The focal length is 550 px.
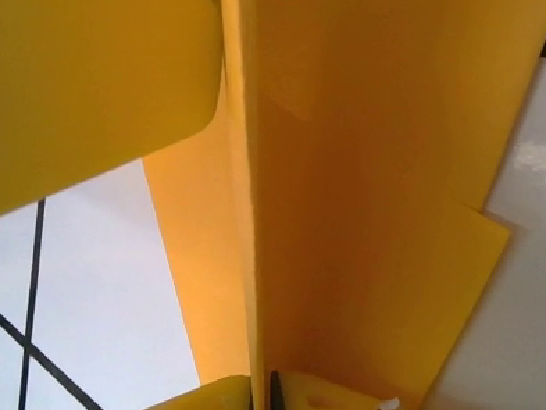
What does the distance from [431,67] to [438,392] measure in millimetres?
47

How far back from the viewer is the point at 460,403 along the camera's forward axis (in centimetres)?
7.9

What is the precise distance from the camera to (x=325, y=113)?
8.7cm

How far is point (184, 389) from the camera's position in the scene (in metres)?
0.117

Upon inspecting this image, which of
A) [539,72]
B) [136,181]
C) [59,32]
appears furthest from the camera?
[136,181]

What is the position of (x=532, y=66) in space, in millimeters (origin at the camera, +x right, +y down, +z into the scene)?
(32, -17, 69)

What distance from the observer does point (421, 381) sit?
3.21 inches

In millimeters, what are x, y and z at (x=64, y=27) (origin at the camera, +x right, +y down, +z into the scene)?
(-19, -16, 48)

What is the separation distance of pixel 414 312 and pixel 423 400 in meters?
0.014

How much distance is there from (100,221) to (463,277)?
0.291ft

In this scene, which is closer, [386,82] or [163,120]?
[163,120]

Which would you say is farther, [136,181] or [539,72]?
[136,181]

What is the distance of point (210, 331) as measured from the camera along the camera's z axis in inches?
4.34

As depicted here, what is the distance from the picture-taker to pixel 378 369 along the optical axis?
0.086m

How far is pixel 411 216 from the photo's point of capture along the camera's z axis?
8.0 cm

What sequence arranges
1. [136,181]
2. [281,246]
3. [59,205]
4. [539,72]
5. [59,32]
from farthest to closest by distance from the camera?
[59,205], [136,181], [281,246], [539,72], [59,32]

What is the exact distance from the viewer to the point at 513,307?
73mm

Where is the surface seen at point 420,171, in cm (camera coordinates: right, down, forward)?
(2.1, -0.5, 7.9)

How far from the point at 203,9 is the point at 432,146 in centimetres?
3.7

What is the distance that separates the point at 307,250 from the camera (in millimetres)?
91

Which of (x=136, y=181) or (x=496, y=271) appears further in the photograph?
(x=136, y=181)

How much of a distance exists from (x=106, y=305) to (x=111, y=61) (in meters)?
0.093
